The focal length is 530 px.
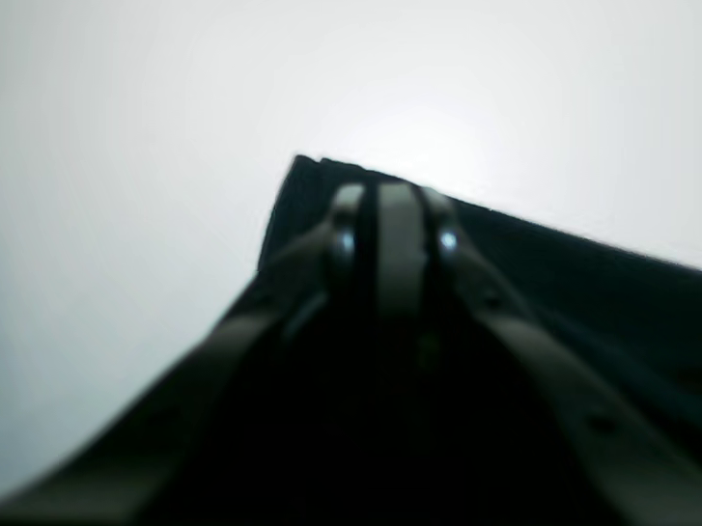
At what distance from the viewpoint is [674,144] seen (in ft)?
0.730

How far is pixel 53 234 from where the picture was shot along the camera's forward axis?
221mm

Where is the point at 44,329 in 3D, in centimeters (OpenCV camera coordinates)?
(-11.7, 2.5, 20.7)

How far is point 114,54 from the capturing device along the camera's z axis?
0.252 m

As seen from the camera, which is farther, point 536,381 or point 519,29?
point 519,29

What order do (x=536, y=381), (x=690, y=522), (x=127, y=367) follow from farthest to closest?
(x=127, y=367) > (x=536, y=381) > (x=690, y=522)

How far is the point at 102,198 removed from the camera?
0.225 metres

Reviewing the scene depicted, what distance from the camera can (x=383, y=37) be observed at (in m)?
0.250

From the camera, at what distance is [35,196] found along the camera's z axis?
22.7 centimetres

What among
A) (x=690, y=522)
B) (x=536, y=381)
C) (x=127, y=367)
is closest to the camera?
(x=690, y=522)

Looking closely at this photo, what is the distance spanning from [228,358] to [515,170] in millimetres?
180

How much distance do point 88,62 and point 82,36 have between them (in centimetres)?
1.7

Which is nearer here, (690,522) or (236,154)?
(690,522)

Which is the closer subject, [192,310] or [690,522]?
[690,522]

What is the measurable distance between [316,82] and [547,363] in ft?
0.659

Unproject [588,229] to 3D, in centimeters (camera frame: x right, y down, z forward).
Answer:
(9.7, -1.4, 21.0)

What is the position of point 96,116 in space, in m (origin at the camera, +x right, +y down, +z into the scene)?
(-0.114, -0.066, 0.240)

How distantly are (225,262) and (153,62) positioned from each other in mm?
109

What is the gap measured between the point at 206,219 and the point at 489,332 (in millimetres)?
163

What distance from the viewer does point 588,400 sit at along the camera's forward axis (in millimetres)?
65

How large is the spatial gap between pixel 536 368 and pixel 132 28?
10.30 inches

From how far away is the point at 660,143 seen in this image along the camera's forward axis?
0.731ft

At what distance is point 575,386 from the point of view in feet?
0.221
